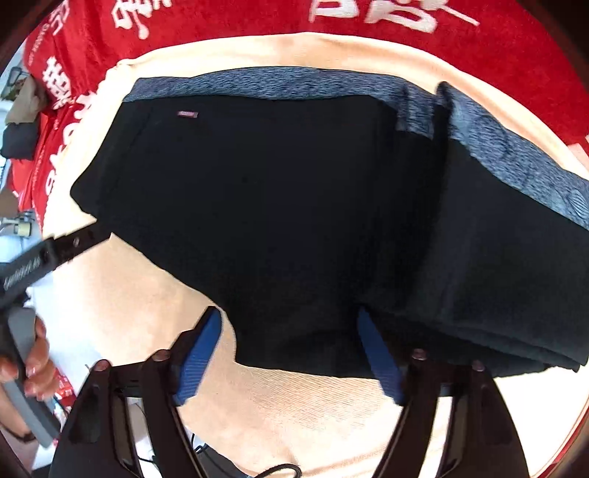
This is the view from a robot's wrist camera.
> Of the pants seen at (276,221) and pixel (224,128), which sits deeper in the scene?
pixel (224,128)
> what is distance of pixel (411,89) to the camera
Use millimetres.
roughly 106 millimetres
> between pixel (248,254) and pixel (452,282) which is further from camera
pixel (248,254)
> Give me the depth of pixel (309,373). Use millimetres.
roughly 124 millimetres
